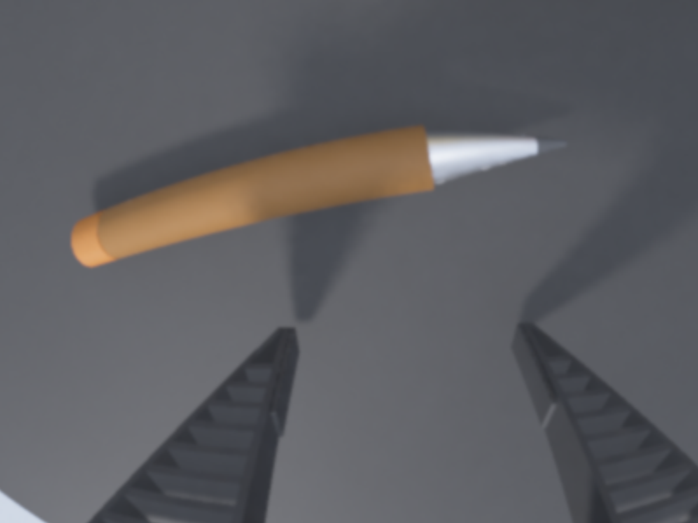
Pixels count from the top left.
Q: If I'm looking through this camera, how far away is the marker at (296, 186)? (in metres)
A: approx. 0.083 m
Q: How far are the point at (307, 422) and the marker at (296, 186) from each other? (in metres)
A: approx. 0.100 m
Q: What's the z-distance of the point at (119, 420) from the camera? (in metres)
A: approx. 0.158 m
Q: If I drew a straight line from the point at (425, 86) to the point at (593, 116), how long would it be? (in metres)
A: approx. 0.045 m
Q: What depth does the camera see the point at (275, 56) at? (in metres)
A: approx. 0.083 m
Q: How far does the camera sit from the point at (307, 422)? (in metres)
A: approx. 0.142 m
Q: i need the depth for the point at (18, 181)
(in metres)
A: approx. 0.101 m
